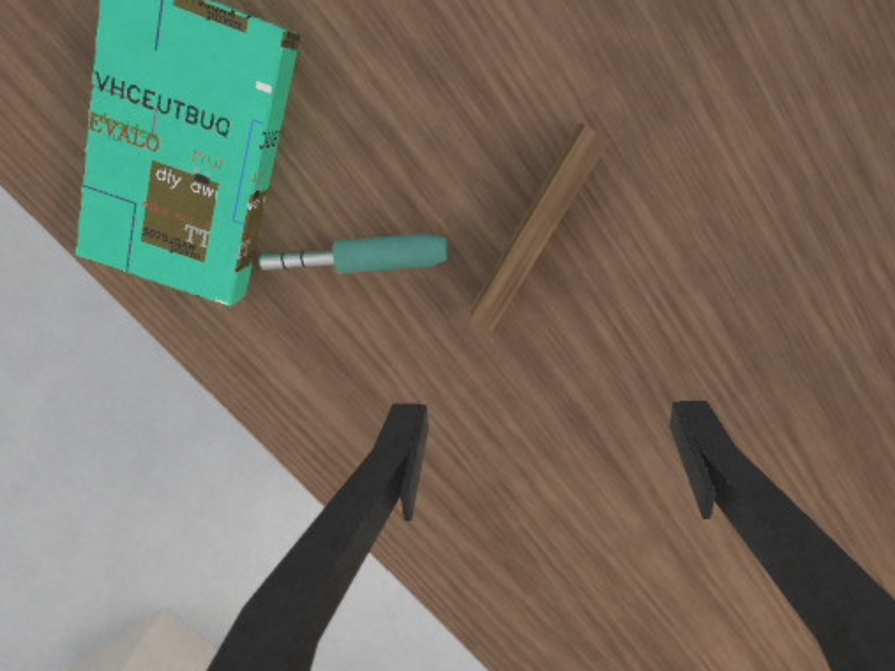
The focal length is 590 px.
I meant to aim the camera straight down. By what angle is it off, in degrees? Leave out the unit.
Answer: 23
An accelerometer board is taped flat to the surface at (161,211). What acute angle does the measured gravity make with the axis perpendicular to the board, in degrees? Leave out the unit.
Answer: 0
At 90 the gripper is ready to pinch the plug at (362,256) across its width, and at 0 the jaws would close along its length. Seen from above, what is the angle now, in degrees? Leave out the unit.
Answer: 3
